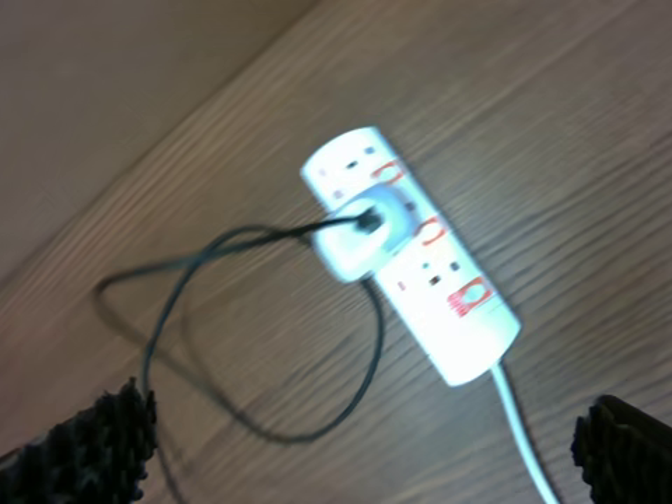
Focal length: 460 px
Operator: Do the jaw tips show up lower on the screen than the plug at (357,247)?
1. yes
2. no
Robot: 1.
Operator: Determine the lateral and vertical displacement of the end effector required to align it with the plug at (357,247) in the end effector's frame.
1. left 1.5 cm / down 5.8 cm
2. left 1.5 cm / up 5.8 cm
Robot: 1.
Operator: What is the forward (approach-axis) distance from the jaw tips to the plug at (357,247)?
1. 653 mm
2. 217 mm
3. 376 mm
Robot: 2.
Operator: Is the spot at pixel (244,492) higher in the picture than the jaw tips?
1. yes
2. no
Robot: 2.
